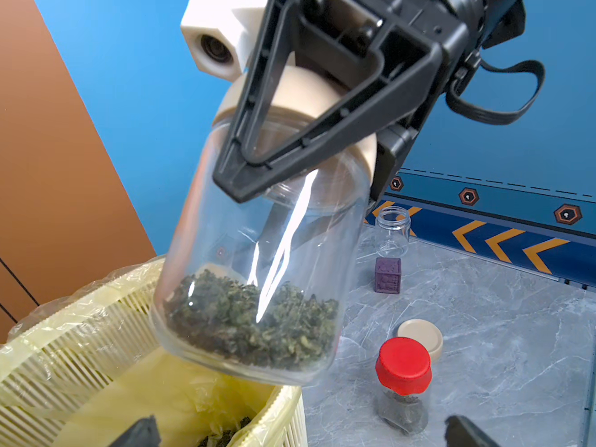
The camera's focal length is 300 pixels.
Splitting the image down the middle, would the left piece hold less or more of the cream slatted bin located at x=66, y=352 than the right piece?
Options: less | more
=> more
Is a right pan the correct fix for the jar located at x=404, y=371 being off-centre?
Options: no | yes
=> yes
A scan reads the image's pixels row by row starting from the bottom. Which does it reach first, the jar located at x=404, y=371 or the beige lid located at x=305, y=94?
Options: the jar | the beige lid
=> the jar
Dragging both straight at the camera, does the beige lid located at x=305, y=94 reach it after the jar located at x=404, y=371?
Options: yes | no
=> no
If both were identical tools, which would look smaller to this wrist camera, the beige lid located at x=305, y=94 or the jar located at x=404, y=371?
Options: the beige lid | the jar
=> the jar
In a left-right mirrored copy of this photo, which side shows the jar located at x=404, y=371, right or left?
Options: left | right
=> left
